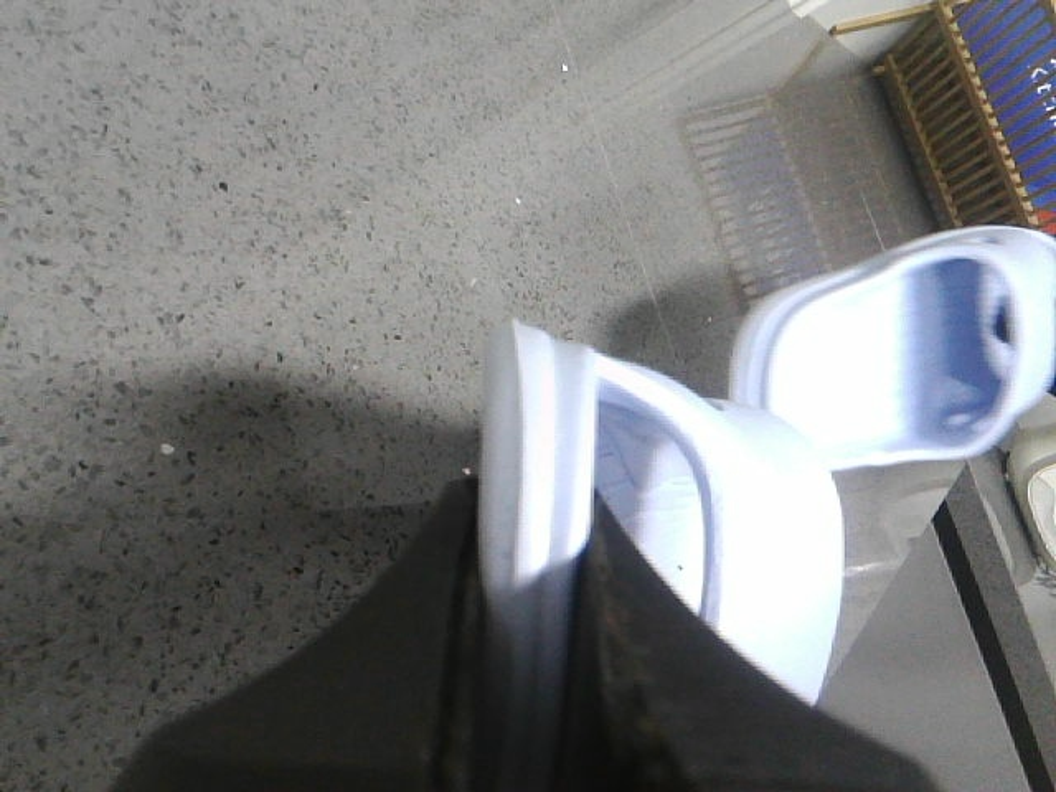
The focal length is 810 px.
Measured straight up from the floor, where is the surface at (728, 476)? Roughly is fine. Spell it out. twelve centimetres
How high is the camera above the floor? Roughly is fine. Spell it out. nineteen centimetres
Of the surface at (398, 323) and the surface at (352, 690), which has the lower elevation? the surface at (398, 323)
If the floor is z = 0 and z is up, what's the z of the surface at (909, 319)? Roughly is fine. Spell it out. twelve centimetres
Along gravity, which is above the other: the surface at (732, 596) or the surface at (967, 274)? the surface at (967, 274)
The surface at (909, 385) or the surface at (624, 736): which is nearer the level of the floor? the surface at (909, 385)
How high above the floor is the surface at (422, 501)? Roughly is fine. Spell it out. zero centimetres
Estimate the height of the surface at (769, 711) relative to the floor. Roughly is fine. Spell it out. sixteen centimetres
